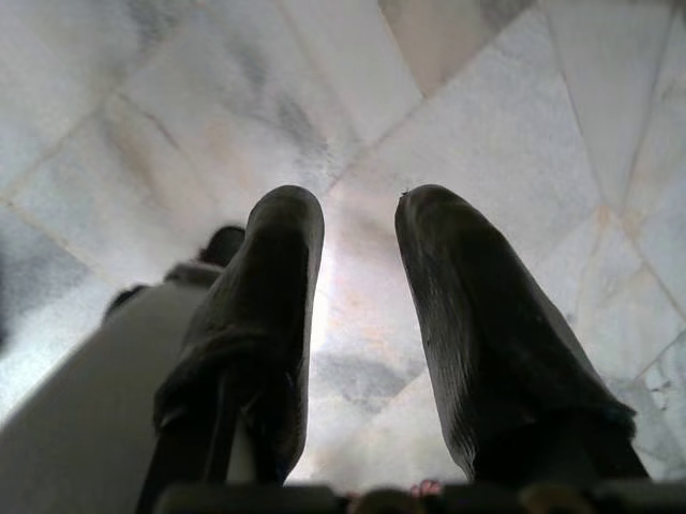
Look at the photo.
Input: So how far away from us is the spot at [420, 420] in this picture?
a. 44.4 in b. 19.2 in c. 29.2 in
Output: c
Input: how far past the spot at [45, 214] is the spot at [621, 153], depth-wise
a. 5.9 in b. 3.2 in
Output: a
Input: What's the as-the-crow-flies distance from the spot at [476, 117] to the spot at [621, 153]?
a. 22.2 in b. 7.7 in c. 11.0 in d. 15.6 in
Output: c
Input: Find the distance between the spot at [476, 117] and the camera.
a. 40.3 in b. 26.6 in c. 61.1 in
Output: b
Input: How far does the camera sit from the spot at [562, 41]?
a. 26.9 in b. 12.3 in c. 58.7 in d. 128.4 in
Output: a
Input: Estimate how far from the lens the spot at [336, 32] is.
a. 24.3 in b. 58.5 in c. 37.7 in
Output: a
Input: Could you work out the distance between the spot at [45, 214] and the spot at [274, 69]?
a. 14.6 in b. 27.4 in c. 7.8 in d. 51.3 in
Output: a
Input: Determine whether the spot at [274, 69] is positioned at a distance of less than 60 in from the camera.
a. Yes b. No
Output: a
